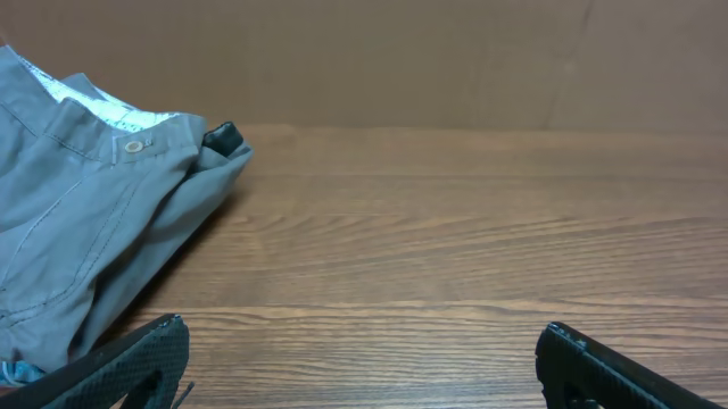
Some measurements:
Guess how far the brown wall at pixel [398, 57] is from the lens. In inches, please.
21.7 in.
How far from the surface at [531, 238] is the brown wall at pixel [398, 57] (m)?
0.328 m.
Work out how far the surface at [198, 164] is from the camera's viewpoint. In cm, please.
34.2 cm.
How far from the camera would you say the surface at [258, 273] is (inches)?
13.0 in.
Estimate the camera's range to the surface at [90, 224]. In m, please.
0.234 m.
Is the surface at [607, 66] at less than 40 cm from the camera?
No.
